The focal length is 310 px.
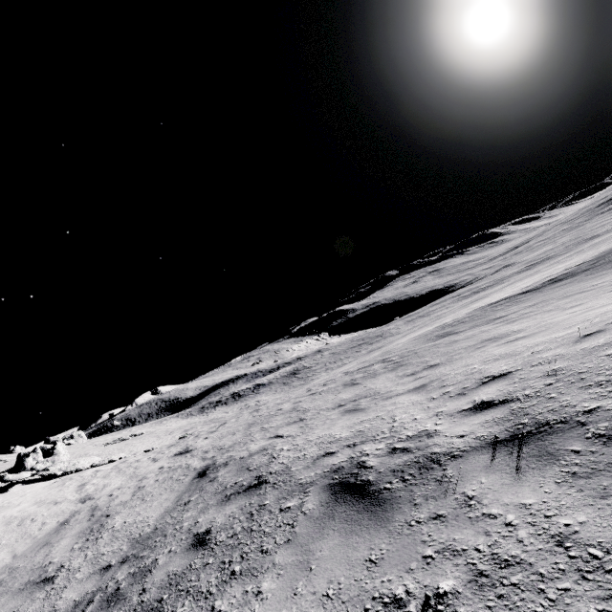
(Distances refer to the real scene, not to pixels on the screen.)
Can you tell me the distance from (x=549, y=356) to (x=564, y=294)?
31.4ft

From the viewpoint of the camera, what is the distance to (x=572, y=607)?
1.33 metres

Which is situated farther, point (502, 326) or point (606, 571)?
point (502, 326)

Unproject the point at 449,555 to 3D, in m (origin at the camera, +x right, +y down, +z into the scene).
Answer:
(0.90, 1.56, 1.91)

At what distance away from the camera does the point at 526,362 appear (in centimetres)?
457

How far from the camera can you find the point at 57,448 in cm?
3931

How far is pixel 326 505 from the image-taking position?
3.28 meters

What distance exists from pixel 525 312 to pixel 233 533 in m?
11.9

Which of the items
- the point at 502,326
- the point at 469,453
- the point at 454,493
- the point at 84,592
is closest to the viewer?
the point at 454,493

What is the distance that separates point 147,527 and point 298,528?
14.9 ft

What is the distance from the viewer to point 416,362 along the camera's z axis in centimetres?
1010

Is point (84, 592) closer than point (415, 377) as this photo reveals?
Yes

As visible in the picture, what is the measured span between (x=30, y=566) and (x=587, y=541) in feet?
30.8

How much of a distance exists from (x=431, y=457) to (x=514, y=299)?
16.2m

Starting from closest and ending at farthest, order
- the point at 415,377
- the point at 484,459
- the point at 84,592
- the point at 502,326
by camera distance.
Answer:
the point at 484,459, the point at 84,592, the point at 415,377, the point at 502,326

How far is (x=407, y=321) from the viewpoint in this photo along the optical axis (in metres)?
65.6

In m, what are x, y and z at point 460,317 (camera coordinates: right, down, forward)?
(10.03, 0.78, 19.88)

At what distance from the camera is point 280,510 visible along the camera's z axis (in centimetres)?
373

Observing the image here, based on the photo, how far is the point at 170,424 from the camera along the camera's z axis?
61969mm

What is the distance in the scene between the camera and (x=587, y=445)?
7.22 ft

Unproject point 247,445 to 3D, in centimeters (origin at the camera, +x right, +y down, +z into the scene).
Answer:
(-168, 397, 874)

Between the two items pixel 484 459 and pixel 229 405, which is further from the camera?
pixel 229 405

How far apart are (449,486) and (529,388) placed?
73.1 inches
